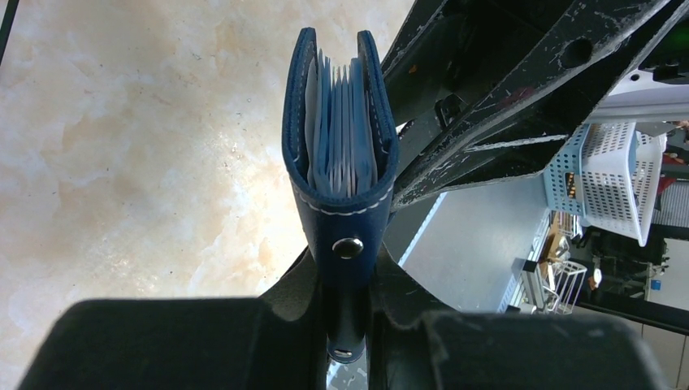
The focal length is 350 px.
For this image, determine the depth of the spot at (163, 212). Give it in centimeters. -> 23
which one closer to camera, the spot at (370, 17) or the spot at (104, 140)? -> spot at (104, 140)
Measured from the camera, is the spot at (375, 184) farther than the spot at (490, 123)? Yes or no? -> no
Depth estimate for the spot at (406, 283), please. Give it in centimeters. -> 9
